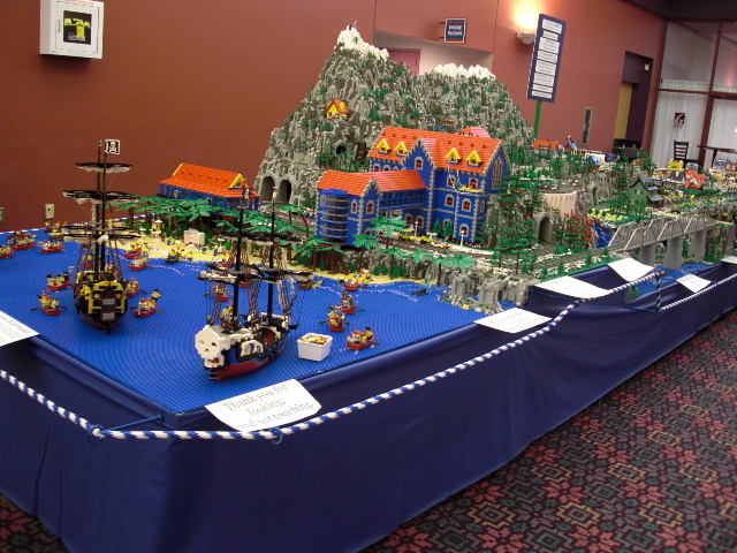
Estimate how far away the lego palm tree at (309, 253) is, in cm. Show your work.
Endpoints: (298, 263), (325, 240)
True span ≈ 13.7 cm
Span in pixels = √((325 − 298)² + (263 − 240)²) = 35 px
Focal length ≈ 770 px
Depth = focal length × true span ÷ span in pixels = 770 × 13.7 ÷ 35 = 301.4 cm
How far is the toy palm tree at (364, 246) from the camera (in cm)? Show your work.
Endpoints: (361, 233), (361, 267)
True span ≈ 14.2 cm
Span in pixels = 267 − 233 = 34 px
Depth = focal length × true span ÷ span in pixels = 770 × 14.2 ÷ 34 = 321.6 cm
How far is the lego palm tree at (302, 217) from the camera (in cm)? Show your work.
Endpoints: (279, 208), (310, 233)
True span ≈ 17.4 cm
Span in pixels = √((310 − 279)² + (233 − 208)²) = 40 px
Depth = focal length × true span ÷ span in pixels = 770 × 17.4 ÷ 40 = 334.9 cm
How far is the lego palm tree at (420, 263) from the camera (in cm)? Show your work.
Endpoints: (421, 248), (421, 279)
True span ≈ 12.1 cm
Span in pixels = 279 − 248 = 31 px
Depth = focal length × true span ÷ span in pixels = 770 × 12.1 ÷ 31 = 300.5 cm
